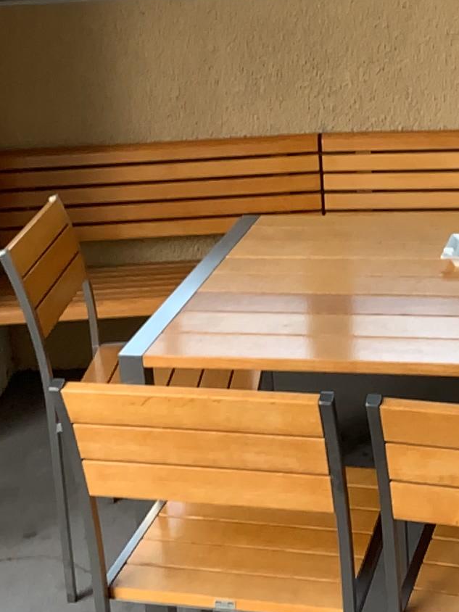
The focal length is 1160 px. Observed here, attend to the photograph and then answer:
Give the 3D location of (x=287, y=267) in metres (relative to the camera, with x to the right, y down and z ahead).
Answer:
(0.13, -0.09, 2.63)

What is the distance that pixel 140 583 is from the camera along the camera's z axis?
2071 mm

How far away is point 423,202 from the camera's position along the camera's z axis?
3.55 m

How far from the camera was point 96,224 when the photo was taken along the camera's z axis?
377 cm

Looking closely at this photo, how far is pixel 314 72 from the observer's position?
361cm

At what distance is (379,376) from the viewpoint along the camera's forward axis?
2.05 meters

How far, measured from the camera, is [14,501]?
3253mm

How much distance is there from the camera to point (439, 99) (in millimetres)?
3541

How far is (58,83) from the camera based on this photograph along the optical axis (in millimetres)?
3699

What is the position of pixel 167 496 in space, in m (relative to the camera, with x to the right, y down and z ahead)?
(-0.10, 0.30, 1.88)

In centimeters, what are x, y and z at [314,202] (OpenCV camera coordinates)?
(27, -32, 364)

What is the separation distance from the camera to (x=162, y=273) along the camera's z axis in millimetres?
3676
